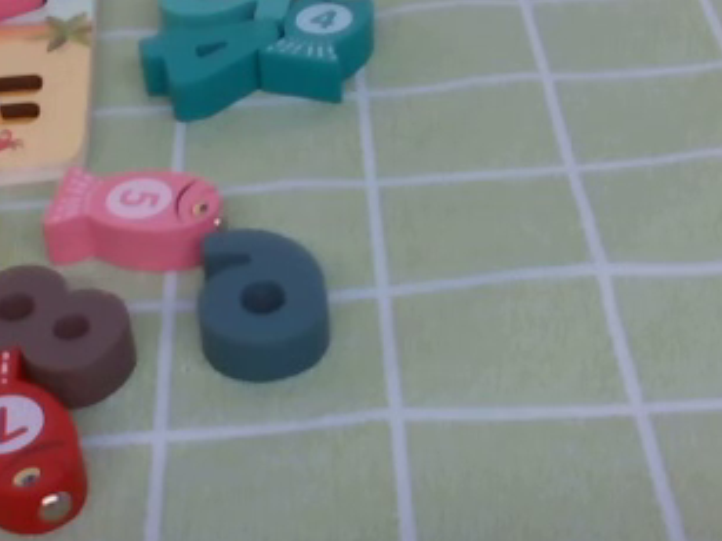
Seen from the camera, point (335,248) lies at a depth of 32.2 cm.
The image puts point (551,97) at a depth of 36.2 cm.
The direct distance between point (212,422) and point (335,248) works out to 5.7 cm.
